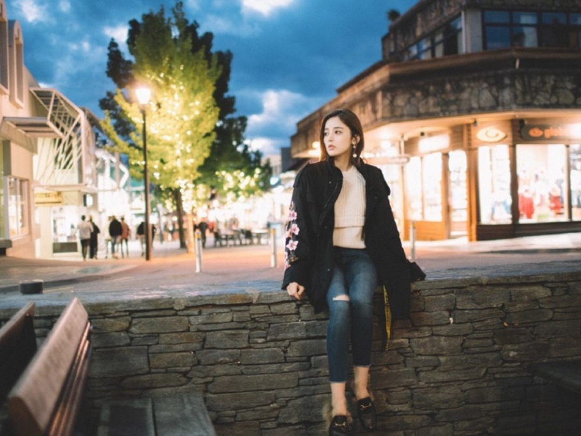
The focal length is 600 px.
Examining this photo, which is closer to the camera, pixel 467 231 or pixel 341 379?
pixel 341 379

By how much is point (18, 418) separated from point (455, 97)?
19334 mm

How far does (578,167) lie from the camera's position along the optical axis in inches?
833

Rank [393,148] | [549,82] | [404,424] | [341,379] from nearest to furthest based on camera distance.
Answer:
1. [341,379]
2. [404,424]
3. [549,82]
4. [393,148]

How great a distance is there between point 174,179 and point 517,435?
79.9 feet

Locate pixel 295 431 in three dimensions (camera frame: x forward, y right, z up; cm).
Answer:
(457, 4, -162)

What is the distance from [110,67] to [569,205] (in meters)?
30.9

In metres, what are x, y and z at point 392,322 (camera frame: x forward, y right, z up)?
(4.76, 0.81, -0.83)

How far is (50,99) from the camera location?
2548 cm

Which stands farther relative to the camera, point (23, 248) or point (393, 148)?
point (393, 148)

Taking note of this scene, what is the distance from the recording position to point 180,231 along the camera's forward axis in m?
32.1

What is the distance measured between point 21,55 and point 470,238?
16669mm

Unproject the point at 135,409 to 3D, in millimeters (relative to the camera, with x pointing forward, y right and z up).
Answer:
(4048, -1038, -1283)

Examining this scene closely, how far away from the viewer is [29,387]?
209 centimetres

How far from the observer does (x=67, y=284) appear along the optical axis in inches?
523

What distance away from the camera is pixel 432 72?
20.1 m

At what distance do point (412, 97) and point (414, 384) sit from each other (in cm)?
1655

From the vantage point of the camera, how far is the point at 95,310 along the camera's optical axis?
436 centimetres

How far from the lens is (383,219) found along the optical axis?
438cm

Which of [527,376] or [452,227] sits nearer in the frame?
[527,376]

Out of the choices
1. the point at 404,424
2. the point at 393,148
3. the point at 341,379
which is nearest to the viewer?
the point at 341,379

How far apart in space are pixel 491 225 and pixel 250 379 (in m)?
17.8

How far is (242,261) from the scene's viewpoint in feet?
64.0
